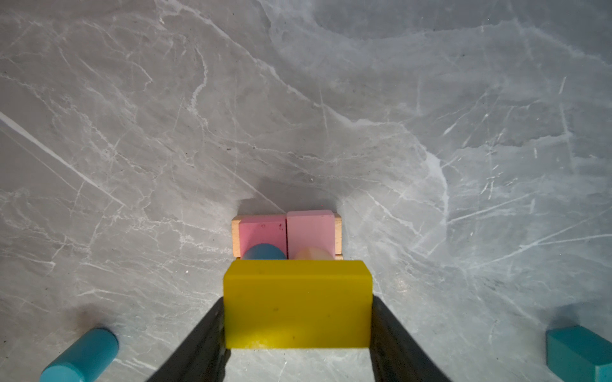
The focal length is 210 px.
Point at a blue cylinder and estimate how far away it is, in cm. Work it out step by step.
Pixel: (264, 253)
Opposite edges: (246, 251), (282, 251)
Span in pixels = 282 - 246 = 36 px
True span ≈ 2.1 cm
Distance from the camera = focal length × true span / span in pixels = 210 × 2.1 / 36 = 12.2 cm
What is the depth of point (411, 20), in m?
0.149
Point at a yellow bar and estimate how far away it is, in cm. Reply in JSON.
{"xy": [296, 324], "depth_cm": 8.3}
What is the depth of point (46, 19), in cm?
14.5
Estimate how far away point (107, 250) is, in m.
0.161
